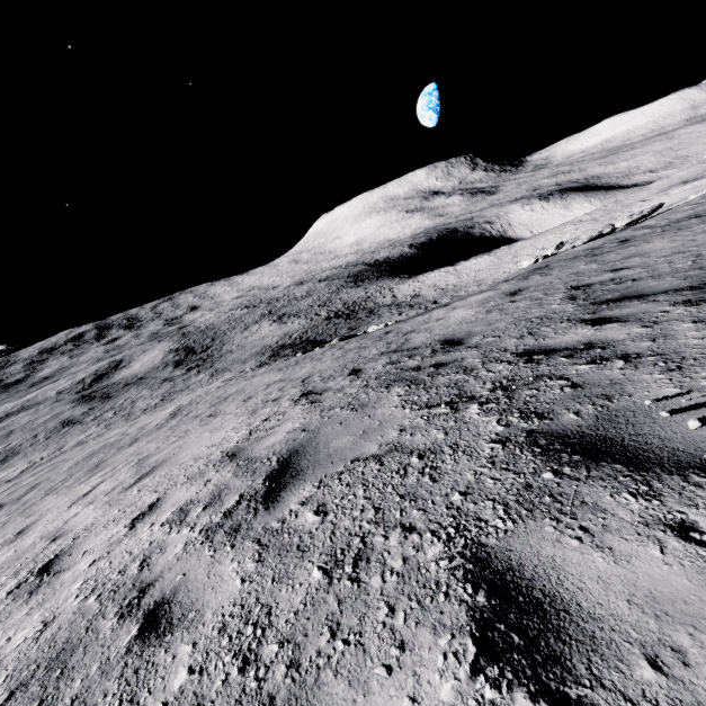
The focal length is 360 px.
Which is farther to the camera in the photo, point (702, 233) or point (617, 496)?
point (702, 233)

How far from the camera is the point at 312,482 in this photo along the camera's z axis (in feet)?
9.87

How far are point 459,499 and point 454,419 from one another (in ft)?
3.79

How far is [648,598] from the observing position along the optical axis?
121 cm

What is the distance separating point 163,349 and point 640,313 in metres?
85.6

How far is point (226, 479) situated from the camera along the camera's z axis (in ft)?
13.0

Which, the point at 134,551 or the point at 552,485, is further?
the point at 134,551

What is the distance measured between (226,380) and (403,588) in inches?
1286

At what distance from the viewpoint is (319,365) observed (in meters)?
10.6

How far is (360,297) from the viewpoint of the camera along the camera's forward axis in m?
65.2

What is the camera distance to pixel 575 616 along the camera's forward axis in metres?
1.24

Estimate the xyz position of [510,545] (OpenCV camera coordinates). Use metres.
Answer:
(0.72, 0.88, 1.63)

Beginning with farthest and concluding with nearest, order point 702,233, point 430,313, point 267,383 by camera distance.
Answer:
1. point 430,313
2. point 267,383
3. point 702,233

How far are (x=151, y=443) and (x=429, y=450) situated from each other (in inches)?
371

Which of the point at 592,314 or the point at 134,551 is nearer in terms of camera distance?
the point at 134,551

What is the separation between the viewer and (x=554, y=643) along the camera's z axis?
1.19 metres

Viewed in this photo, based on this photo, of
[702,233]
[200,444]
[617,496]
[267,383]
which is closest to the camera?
[617,496]

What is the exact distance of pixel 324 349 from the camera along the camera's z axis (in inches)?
631

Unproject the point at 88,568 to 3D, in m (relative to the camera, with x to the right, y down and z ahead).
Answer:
(-2.42, 1.97, 3.29)

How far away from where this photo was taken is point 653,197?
35.1 meters

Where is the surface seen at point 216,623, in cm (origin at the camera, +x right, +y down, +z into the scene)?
(-72, 143, 189)

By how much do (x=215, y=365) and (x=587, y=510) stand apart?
50.5m

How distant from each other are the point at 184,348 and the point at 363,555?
7755cm
